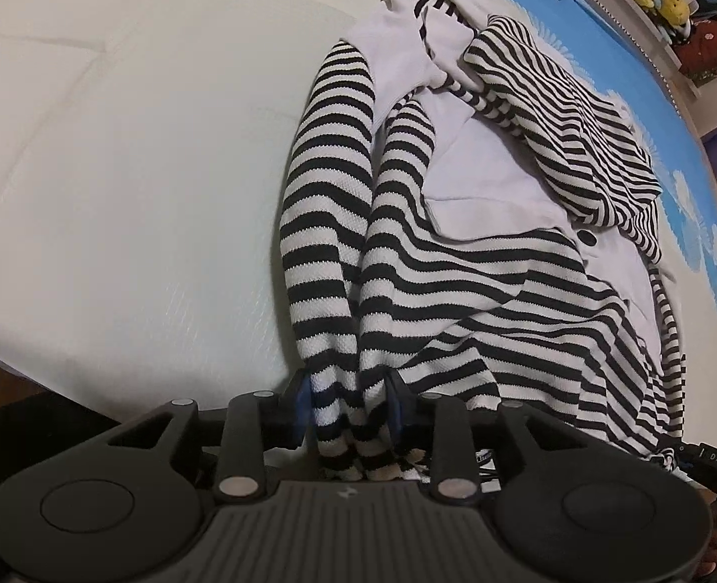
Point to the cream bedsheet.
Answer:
(111, 180)

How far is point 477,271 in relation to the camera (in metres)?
0.21

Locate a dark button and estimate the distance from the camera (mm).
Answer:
(587, 240), 294 mm

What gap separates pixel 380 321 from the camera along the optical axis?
0.16 metres

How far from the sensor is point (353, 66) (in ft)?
0.65

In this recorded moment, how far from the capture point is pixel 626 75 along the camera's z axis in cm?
62.8

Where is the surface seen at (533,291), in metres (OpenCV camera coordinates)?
(0.115, 0.001, 0.224)

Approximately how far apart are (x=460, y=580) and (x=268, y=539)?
29 mm

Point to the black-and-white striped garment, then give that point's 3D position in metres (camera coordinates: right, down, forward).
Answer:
[486,304], at (0.074, 0.008, 0.204)

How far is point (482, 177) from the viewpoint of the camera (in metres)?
0.25

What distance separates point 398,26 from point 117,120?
23.3 cm

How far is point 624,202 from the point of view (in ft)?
1.01

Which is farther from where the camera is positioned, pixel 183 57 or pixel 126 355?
pixel 183 57

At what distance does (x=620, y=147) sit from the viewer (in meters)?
0.35

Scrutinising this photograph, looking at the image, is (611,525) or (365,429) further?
(365,429)

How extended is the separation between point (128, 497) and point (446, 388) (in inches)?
5.66

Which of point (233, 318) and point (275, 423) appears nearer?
point (275, 423)

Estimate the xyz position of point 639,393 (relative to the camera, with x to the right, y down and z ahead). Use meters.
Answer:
(0.254, 0.093, 0.254)

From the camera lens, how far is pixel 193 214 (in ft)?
0.56

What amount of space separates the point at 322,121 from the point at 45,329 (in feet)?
0.58
